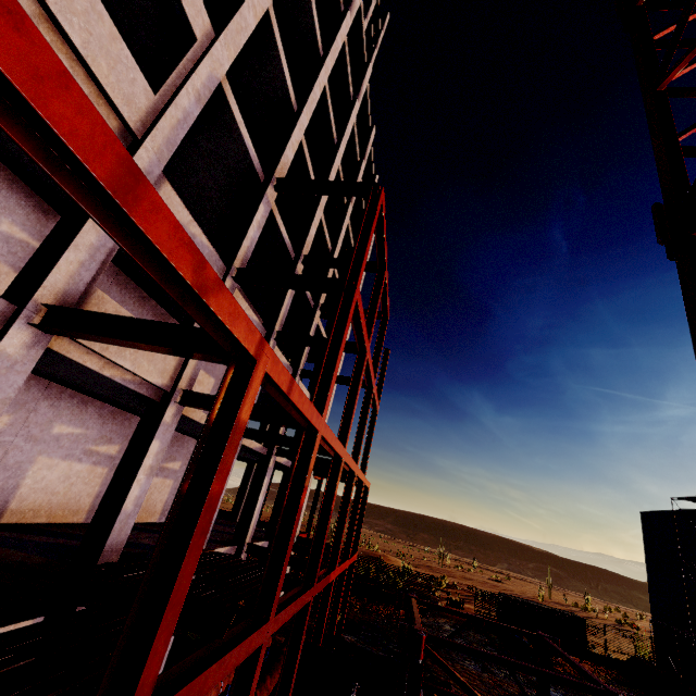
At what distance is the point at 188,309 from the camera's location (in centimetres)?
364

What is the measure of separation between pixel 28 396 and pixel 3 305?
5835 millimetres

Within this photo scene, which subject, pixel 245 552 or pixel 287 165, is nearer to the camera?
pixel 287 165

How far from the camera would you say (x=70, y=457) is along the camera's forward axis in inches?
426

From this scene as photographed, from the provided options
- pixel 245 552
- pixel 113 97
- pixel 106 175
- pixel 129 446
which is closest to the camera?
pixel 106 175

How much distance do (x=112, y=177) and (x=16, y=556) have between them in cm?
767

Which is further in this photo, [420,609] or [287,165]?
[420,609]

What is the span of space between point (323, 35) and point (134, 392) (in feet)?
65.9

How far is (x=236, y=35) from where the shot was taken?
360 inches

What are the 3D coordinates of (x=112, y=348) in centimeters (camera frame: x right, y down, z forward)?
(-479, 1, 709)

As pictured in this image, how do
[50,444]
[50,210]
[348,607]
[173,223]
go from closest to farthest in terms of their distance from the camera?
1. [173,223]
2. [50,210]
3. [50,444]
4. [348,607]

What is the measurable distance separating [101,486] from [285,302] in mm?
9356

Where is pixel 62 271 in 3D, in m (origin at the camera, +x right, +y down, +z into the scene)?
(-4.73, -1.27, 5.77)

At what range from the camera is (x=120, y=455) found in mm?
12680

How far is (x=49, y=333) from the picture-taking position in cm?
558

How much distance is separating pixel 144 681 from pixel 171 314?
12.8 meters

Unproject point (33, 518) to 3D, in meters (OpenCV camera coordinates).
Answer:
(-9.04, 4.89, 9.99)

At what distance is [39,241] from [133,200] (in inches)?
377

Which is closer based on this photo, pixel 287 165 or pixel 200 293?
pixel 200 293

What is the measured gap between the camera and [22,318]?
5297 millimetres

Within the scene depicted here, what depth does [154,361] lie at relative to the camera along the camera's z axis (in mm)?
8258

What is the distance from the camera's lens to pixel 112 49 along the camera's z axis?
20.3 ft

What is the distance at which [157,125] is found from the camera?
23.5 feet
